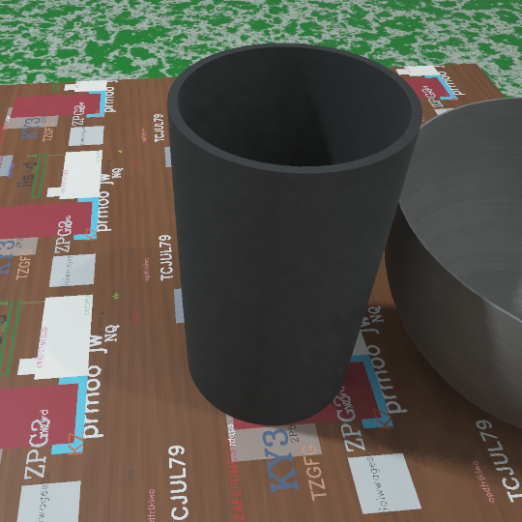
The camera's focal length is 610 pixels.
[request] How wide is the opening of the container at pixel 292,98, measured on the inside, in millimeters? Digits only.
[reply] 94
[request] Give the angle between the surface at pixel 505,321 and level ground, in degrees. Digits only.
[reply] 90
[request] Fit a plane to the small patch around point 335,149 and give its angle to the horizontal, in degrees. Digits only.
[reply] 89
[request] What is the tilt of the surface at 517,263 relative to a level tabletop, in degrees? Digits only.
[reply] 47
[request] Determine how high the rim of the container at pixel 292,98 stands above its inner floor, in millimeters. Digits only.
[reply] 169
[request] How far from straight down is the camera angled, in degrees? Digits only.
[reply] 46
